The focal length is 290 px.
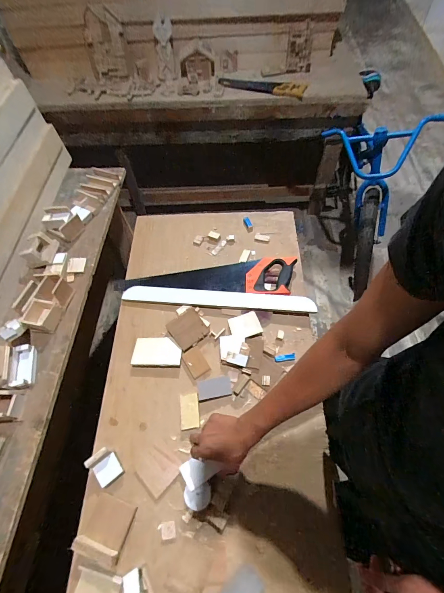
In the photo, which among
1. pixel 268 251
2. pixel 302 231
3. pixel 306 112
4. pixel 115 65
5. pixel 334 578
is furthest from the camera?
pixel 302 231

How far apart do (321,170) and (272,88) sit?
1.750ft

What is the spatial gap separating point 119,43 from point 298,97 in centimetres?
88.0

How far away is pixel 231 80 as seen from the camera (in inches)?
59.04

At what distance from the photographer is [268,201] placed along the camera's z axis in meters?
2.016

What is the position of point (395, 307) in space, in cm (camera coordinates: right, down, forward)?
(21.8, 1.4, 35.7)

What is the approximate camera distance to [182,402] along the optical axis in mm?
666

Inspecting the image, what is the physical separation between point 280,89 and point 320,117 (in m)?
0.237

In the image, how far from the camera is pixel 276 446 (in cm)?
62.5

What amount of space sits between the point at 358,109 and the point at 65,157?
1282 millimetres

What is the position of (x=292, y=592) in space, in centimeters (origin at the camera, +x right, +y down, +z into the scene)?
(12.9, 53.7, 51.2)

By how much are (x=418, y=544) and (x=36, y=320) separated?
91.1 cm

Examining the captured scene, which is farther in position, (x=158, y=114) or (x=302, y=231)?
(x=302, y=231)

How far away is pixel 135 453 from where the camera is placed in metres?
0.629

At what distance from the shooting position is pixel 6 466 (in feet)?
2.029

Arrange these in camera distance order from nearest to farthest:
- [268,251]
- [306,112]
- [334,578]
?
[334,578] < [268,251] < [306,112]

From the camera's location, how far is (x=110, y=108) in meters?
1.521

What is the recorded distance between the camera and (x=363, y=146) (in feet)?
4.555

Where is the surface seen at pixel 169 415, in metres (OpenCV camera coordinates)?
(-0.123, 0.279, 0.668)

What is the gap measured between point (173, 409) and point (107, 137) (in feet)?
5.281

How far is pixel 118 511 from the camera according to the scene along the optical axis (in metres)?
0.579

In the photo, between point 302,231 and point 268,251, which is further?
point 302,231

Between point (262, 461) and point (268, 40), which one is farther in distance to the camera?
point (268, 40)
